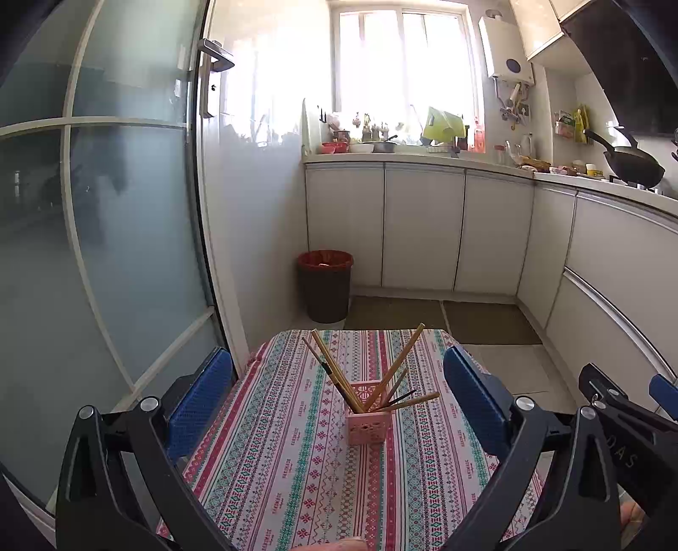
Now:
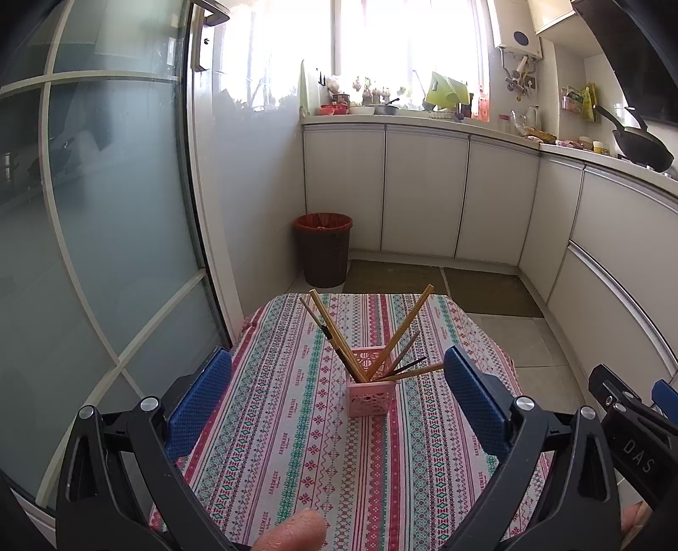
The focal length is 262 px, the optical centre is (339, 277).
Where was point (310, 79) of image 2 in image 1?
[312, 117]
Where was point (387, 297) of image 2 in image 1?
[385, 333]
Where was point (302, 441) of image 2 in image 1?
[304, 466]
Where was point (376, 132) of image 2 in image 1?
[375, 170]
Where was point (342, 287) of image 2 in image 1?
[344, 323]
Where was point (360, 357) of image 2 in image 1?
[359, 390]
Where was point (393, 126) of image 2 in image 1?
[392, 164]
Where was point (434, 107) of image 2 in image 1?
[432, 142]
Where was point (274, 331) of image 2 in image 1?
[278, 366]
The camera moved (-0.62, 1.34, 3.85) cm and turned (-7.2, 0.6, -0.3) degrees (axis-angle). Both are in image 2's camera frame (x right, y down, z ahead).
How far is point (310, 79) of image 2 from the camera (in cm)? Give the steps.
In image 1: (312, 117)
Lens distortion: too large to triangulate
Depth ≈ 106.9 cm
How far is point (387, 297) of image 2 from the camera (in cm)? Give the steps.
In image 1: (385, 333)
Lens distortion: small
Without the rotation = (385, 333) rotated by (7.2, -0.6, 0.3) degrees = (381, 299)
Disparity in x = 381 − 387 = -6 px, too small to triangulate
Depth ≈ 68.0 cm
